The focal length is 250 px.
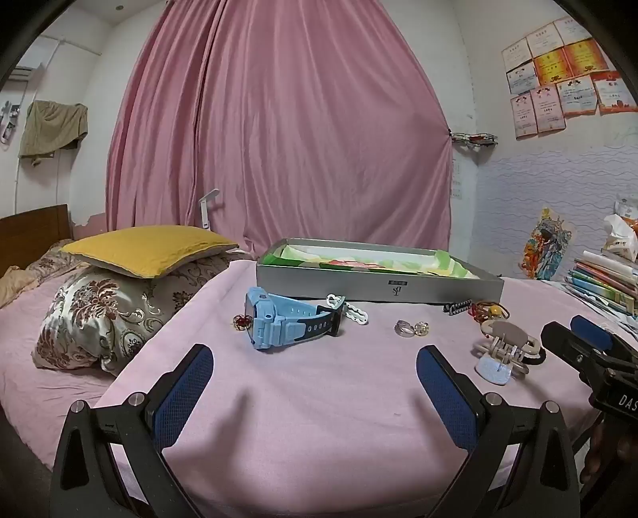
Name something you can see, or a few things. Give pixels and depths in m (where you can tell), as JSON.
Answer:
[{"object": "blue watch", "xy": [285, 323], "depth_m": 0.180}, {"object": "patterned pillow", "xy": [104, 315]}, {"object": "pink curtain", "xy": [279, 120], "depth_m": 1.258}, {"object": "red brooch", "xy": [241, 321], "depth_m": 0.214}, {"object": "shallow silver box", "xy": [379, 285], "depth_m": 0.276}, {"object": "yellow pillow", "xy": [148, 249], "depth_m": 0.484}]

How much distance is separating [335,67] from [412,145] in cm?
70.7

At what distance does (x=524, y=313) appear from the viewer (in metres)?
0.268

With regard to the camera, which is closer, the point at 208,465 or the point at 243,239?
the point at 208,465

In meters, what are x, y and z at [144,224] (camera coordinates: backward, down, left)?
(-1.428, -0.383, 1.233)

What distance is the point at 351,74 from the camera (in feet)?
3.699

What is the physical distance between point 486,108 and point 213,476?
77.87 inches

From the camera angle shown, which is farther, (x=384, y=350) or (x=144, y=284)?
(x=144, y=284)

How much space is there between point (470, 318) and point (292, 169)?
1.344m

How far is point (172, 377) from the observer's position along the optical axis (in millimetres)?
76

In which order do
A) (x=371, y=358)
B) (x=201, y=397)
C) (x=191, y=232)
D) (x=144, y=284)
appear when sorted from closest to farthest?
(x=201, y=397)
(x=371, y=358)
(x=144, y=284)
(x=191, y=232)

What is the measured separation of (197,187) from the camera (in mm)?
1337

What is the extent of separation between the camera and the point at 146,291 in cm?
49.0

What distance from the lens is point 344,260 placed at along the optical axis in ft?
1.602

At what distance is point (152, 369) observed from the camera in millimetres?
141

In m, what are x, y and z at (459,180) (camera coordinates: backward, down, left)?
(-1.350, -0.655, -0.970)

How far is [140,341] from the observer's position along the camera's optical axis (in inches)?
16.10

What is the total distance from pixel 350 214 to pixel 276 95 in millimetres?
904
